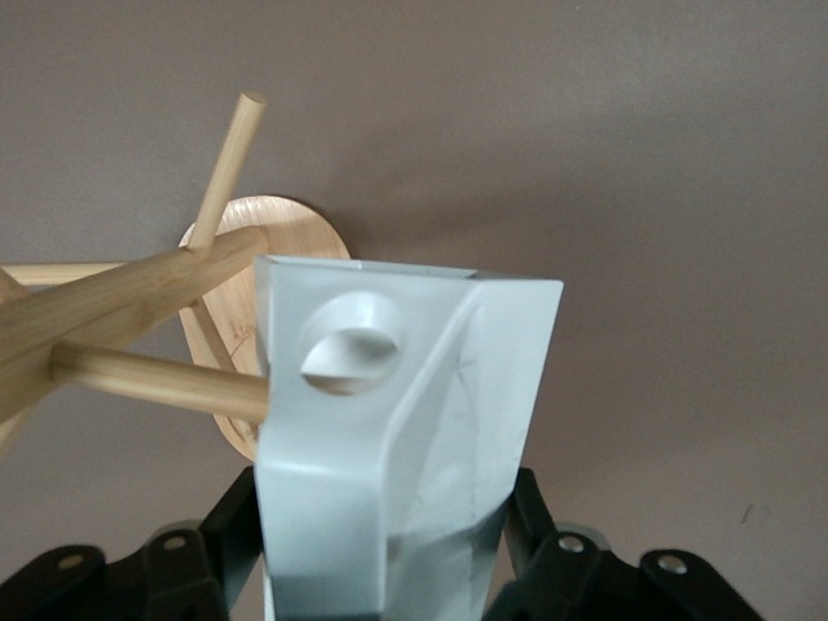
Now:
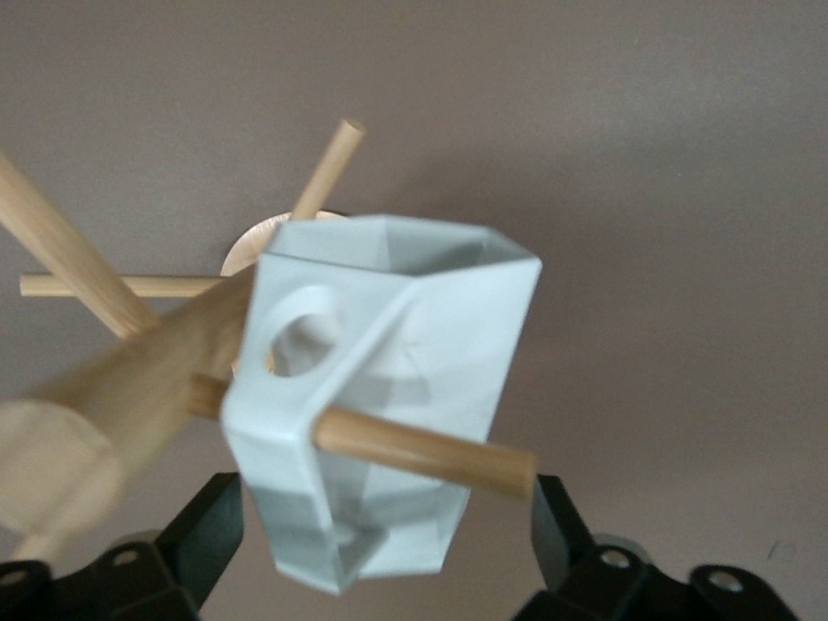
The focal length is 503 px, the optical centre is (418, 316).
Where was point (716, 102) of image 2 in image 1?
[663, 66]
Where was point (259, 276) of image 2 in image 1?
moved
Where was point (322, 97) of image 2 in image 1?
[263, 81]
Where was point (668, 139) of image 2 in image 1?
[617, 105]
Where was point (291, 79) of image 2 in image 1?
[231, 64]
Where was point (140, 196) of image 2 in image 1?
[88, 189]
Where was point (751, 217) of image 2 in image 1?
[706, 182]
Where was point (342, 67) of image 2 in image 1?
[281, 50]
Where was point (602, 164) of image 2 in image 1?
[551, 135]
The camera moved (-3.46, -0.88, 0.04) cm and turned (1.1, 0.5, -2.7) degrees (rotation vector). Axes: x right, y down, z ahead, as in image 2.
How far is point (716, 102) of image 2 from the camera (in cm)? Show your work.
Match in image 1: (663, 66)
Lens distortion: small
Corrected for the turn = (663, 66) rotated by (-1.1, -0.5, 2.7) degrees = (667, 90)
Parallax in x = 667 - 716 = -49 px
Pixels from centre = 667 - 418 = 249 px
Depth = (focal length * move right - pixels from centre * move ahead) / parallax = (503 * (-3.46) - 249 * 0.04) / (-49) = (-1740.38 - 9.96) / (-49) = -1750.34 / (-49) = 35.7 cm
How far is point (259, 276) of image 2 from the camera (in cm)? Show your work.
Match in image 1: it moved, so can't triangulate
Depth: about 12.0 cm
